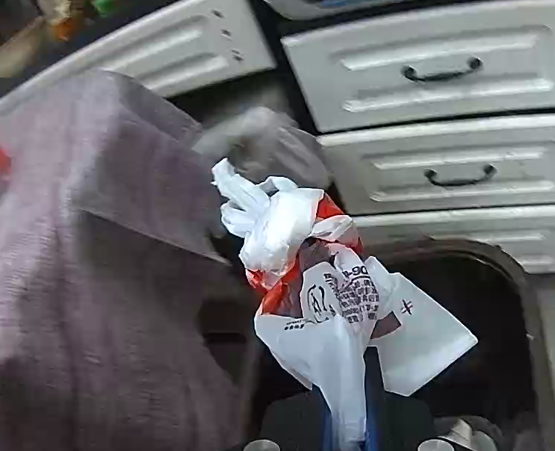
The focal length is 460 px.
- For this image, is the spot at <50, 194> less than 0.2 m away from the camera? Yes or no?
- no
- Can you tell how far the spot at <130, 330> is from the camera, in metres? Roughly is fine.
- ~0.26 m
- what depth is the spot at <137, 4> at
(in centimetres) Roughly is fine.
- ~67 cm
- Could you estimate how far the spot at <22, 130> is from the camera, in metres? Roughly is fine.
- ~0.50 m
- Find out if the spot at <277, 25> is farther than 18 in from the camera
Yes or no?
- yes
